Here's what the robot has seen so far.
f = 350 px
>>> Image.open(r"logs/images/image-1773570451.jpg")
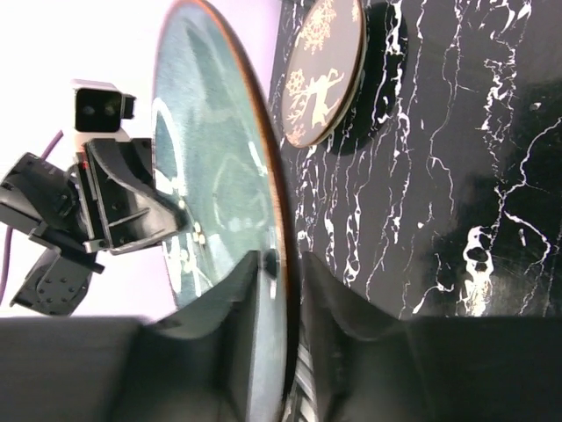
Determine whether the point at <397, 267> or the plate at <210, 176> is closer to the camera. The plate at <210, 176>.
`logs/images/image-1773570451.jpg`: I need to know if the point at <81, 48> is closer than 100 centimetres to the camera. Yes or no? Yes.
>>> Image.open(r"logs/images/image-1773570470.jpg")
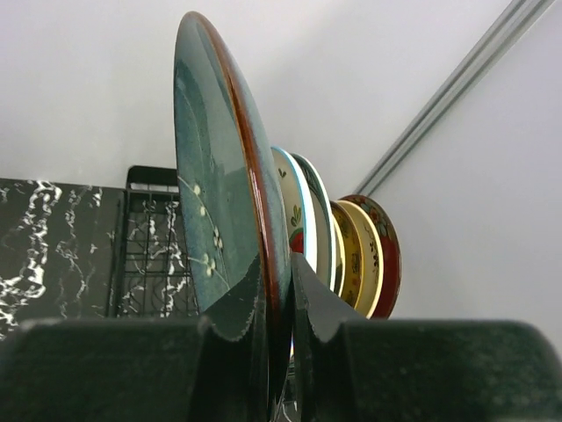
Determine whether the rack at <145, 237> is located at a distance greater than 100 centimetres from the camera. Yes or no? No.
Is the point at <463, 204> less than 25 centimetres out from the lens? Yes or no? No.
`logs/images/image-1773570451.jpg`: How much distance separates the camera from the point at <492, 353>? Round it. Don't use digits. Three centimetres.
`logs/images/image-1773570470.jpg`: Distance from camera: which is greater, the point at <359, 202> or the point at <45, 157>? The point at <45, 157>.
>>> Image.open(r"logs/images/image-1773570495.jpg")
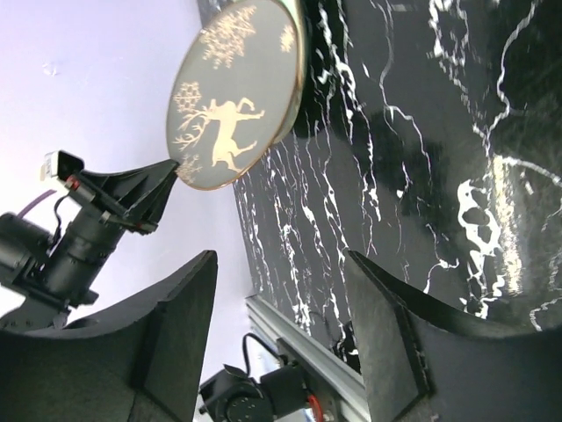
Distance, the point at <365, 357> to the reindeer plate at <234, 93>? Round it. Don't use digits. Thirty-four centimetres.
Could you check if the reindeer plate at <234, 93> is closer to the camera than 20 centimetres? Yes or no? No.
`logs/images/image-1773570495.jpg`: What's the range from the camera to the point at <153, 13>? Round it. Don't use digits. Seventy centimetres.
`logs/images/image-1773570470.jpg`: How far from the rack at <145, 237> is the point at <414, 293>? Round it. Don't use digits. Fifty centimetres.
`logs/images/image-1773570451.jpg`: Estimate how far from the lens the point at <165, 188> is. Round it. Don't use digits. Twenty-five centimetres.
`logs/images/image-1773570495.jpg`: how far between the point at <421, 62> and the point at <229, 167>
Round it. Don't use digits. Twenty-one centimetres.
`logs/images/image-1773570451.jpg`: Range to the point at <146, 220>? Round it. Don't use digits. Twenty-six centimetres.
